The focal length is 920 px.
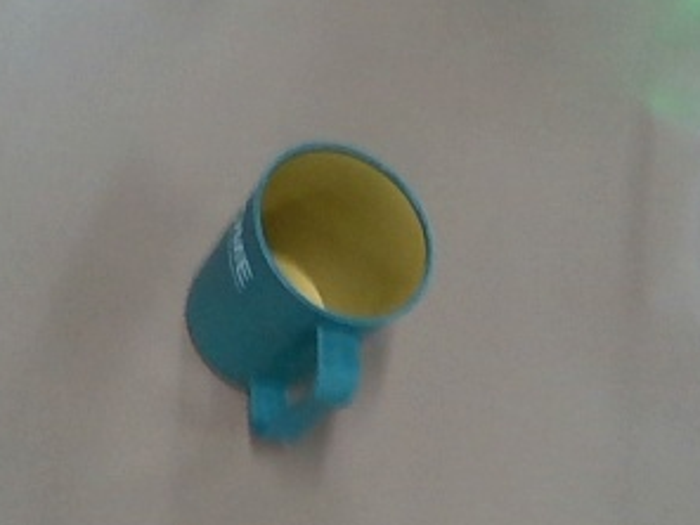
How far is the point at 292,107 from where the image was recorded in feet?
1.687

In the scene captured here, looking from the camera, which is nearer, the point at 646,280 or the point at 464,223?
the point at 464,223

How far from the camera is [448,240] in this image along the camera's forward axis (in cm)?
52.3

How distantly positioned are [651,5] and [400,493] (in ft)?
1.618

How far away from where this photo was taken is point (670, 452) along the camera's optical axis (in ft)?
1.727

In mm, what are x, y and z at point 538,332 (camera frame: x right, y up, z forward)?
(106, -39, 522)

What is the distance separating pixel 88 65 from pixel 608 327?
33.1cm

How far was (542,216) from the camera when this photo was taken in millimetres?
568

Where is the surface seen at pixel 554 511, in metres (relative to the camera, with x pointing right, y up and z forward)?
(0.104, -0.127, 0.470)

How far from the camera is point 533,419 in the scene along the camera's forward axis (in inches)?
19.33

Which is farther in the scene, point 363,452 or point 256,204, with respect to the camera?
point 363,452

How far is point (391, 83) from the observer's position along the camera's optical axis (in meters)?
0.560

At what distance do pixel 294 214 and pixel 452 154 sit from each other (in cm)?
16.5

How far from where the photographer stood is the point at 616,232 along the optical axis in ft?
1.945

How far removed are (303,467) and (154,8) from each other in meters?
0.262

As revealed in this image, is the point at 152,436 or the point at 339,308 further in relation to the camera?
the point at 339,308

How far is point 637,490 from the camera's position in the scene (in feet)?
1.647

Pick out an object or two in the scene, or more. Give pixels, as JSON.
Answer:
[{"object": "cup", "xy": [310, 275]}]
